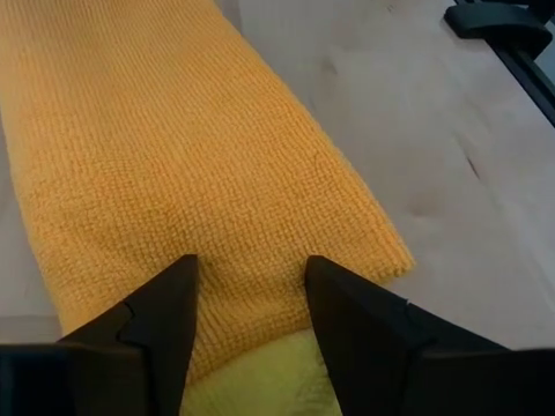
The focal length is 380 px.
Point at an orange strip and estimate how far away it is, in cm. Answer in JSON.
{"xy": [245, 250], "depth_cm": 11.2}
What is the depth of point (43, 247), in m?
0.111
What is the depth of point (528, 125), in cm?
18.1
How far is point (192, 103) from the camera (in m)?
0.147
